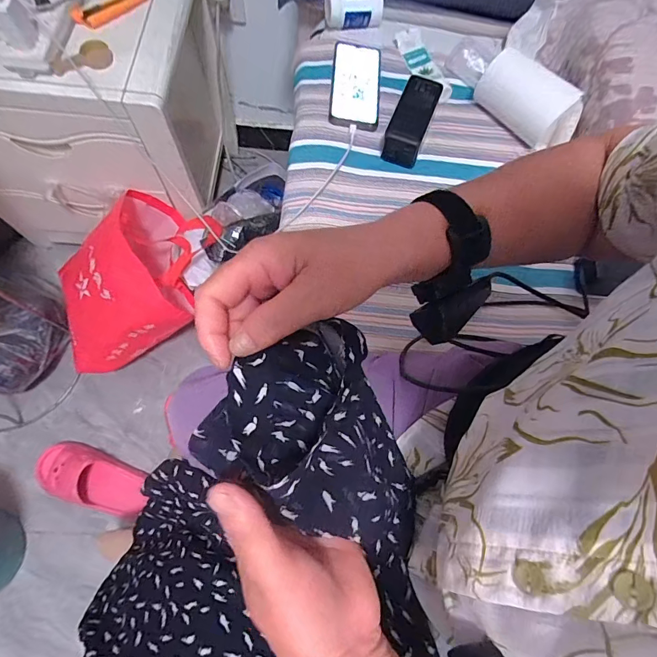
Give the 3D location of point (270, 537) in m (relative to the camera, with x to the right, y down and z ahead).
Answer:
(-0.028, 0.102, 0.189)

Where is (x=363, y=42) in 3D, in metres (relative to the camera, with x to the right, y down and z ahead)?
(0.061, -0.490, 0.697)

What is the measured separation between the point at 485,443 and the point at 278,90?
1191 mm

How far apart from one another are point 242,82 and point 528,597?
127.8 cm

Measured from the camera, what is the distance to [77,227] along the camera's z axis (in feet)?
3.44

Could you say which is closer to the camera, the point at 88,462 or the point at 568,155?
the point at 568,155

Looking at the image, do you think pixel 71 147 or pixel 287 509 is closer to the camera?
pixel 287 509

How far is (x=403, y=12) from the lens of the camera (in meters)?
0.71

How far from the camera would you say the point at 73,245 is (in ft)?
3.81

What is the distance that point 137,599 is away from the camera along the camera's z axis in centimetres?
38.8

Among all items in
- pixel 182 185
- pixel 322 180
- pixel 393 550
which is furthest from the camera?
pixel 182 185

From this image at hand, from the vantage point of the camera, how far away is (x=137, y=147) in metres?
0.78

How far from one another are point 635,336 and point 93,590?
1.06 m

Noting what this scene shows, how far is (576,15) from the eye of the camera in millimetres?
646

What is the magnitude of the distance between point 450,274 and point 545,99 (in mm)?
501

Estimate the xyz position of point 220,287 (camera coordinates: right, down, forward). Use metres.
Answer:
(-0.060, -0.023, 0.226)

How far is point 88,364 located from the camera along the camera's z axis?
0.91 meters

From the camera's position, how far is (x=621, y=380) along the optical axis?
0.558 feet

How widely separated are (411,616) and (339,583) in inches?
5.29

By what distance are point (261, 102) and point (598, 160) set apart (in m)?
1.10

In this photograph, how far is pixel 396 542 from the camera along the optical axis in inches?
12.88

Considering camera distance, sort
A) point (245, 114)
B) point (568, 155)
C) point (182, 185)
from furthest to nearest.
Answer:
point (245, 114)
point (182, 185)
point (568, 155)

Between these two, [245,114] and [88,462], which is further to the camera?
[245,114]
